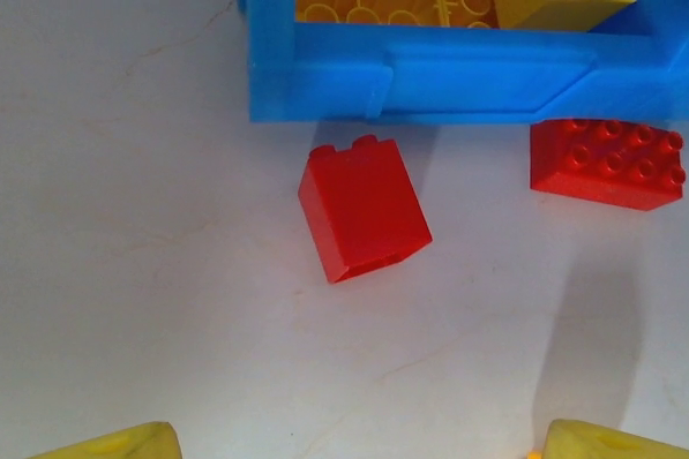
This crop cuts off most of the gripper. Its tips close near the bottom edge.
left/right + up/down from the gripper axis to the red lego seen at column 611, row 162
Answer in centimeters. It's 10.5 centimeters to the right and 3.4 centimeters up in the gripper's frame.
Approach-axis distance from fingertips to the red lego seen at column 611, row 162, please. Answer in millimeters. Roughly 121 millimeters ahead of the tips.
